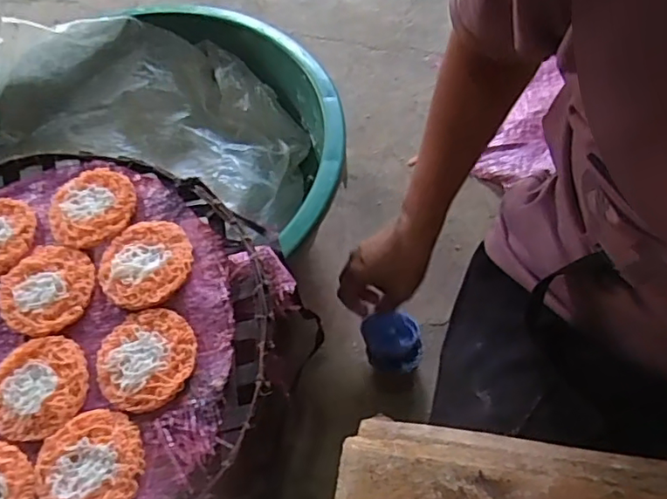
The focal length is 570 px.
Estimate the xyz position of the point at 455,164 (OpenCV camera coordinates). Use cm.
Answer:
(10.6, -7.4, 49.6)

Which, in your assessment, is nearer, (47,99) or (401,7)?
(47,99)

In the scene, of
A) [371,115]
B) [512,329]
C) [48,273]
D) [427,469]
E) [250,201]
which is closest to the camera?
[427,469]

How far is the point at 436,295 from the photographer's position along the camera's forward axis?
0.702 metres

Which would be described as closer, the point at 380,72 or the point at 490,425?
the point at 490,425

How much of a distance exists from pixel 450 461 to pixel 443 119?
26.3 centimetres

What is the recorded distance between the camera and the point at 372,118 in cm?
85.6

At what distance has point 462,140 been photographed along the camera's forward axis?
0.479 m

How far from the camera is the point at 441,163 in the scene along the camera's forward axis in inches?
19.13

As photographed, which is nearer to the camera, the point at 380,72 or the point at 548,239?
the point at 548,239

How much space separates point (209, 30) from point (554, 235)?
0.497 m

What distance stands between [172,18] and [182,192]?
303mm

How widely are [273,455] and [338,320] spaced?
17.5 cm

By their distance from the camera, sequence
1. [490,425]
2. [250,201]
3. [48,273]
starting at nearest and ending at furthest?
[490,425], [48,273], [250,201]

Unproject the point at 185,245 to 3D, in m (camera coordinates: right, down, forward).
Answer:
(-0.129, -0.003, 0.496)

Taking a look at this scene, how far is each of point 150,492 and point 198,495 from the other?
4.0 cm

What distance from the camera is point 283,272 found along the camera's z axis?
1.620ft

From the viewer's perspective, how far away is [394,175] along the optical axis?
796 millimetres

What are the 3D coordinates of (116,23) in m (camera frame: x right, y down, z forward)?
(-0.264, -0.275, 0.692)

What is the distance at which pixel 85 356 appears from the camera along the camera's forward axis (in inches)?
18.27

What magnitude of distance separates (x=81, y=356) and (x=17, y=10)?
2.793 feet

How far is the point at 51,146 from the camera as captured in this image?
69.7 cm

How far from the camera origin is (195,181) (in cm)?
51.1
